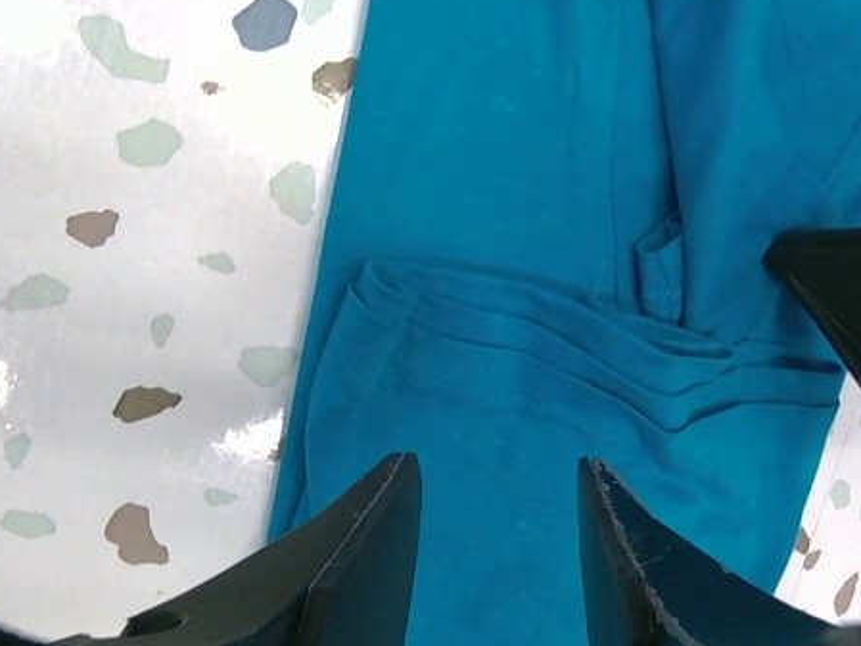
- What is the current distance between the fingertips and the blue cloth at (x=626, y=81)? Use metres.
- Approximately 0.133 m
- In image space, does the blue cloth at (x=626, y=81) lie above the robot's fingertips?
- Yes
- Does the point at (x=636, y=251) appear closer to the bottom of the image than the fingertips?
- No
